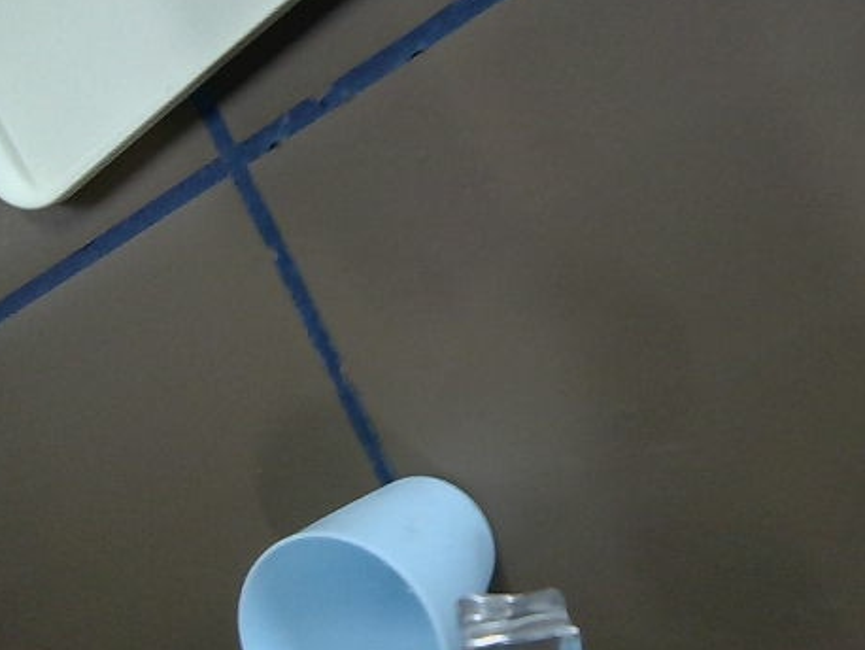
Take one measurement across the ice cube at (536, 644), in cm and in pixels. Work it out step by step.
Physical span ≈ 2.1 cm
Endpoints: (461, 644), (582, 644)
Span in pixels = 582 - 461 = 121 px
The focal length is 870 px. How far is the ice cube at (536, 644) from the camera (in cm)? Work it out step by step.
Distance from the camera = focal length · physical span / span in pixels = 870 · 2.1 / 121 = 15.1 cm
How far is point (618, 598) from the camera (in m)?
0.34
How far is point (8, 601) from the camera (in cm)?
46.2
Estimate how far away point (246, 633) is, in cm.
29.6
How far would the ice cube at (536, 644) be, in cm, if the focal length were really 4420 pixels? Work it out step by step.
Distance from the camera = focal length · physical span / span in pixels = 4420 · 2.1 / 121 = 76.7 cm
